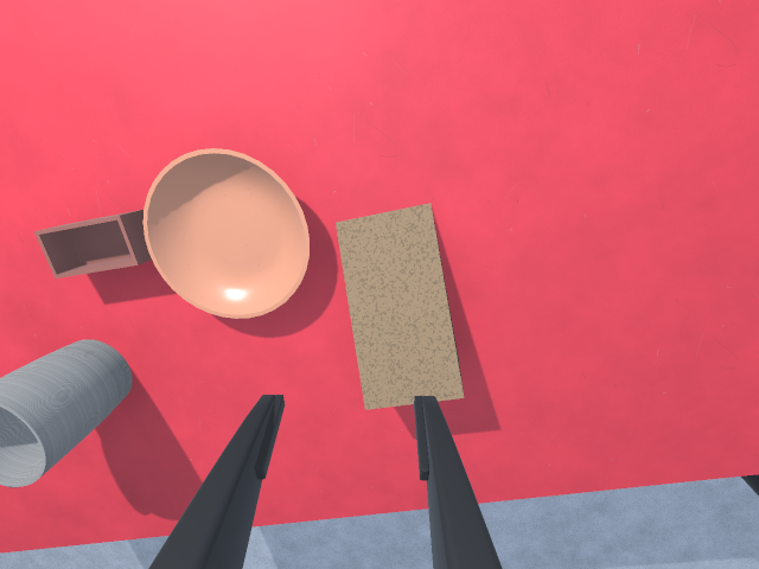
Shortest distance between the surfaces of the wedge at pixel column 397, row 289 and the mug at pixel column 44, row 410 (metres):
0.204
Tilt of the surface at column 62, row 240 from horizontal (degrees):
90
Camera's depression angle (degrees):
70
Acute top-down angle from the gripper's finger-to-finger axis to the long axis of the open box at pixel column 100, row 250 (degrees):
11
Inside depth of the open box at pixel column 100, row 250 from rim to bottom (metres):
0.023
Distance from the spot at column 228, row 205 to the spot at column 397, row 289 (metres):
0.134
